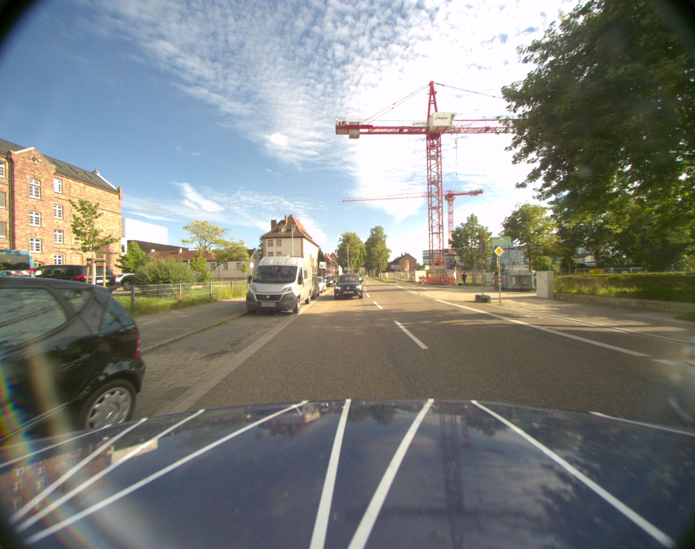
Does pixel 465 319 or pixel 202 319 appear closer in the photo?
pixel 465 319

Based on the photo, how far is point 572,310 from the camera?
9938 mm

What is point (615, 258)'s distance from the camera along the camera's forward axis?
19.8m

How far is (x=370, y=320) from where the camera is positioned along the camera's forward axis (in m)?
8.81

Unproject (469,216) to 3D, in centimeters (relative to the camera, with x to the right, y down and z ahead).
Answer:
(1641, -828, 3334)

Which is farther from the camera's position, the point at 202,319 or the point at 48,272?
the point at 48,272

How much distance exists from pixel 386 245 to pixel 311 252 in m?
24.4

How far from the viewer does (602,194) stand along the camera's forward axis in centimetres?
796

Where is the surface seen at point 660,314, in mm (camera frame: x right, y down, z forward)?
(10657, 1268, 8349)

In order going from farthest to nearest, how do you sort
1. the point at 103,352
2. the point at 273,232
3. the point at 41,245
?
the point at 273,232 → the point at 41,245 → the point at 103,352

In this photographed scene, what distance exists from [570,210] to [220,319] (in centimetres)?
1348

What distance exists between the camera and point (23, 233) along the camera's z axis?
1293 inches

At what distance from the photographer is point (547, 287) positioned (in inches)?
507

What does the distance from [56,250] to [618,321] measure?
195 feet

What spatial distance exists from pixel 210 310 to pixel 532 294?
1899 centimetres

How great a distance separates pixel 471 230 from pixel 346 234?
35517 millimetres

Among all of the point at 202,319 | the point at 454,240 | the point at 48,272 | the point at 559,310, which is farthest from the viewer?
the point at 454,240

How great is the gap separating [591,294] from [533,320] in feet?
19.6

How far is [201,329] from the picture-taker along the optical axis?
24.7 ft

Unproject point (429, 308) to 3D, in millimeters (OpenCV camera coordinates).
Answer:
(3576, 1401, 10844)

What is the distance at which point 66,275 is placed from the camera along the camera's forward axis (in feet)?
37.8

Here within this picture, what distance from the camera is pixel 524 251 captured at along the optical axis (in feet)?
73.8

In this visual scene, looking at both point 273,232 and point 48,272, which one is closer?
point 48,272
